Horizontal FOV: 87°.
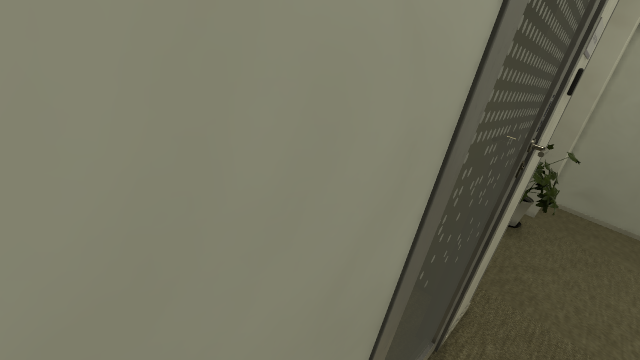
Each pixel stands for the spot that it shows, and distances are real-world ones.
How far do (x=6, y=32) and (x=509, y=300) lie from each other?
8.322ft

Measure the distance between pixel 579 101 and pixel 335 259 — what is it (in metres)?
3.745

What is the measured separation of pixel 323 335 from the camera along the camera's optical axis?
42.6 cm

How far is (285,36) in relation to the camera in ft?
0.624

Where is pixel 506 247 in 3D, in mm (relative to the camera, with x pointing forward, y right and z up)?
(2787, 1541, -558)

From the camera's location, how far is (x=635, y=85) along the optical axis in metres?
3.385

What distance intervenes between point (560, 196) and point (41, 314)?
15.780 ft

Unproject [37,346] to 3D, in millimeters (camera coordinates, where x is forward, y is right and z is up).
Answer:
(157, -131, -77)

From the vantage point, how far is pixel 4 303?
5.47 inches

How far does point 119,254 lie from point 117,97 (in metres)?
0.079

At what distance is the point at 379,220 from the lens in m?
0.408

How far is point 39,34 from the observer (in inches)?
4.46

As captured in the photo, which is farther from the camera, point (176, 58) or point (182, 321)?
point (182, 321)

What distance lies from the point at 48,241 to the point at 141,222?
38 mm

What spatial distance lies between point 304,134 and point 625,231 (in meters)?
4.757

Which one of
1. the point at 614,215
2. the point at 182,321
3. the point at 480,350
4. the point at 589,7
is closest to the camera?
the point at 182,321

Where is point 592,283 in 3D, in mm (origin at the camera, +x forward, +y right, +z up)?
(2541, 2053, -780)

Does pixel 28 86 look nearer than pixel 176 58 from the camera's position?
Yes

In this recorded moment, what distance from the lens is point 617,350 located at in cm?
191.2

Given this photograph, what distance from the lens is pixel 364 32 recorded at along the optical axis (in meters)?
0.241

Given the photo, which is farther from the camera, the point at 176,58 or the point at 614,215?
the point at 614,215

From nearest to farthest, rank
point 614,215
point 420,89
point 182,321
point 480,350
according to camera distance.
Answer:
point 182,321 < point 420,89 < point 480,350 < point 614,215

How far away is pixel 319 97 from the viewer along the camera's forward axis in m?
0.233
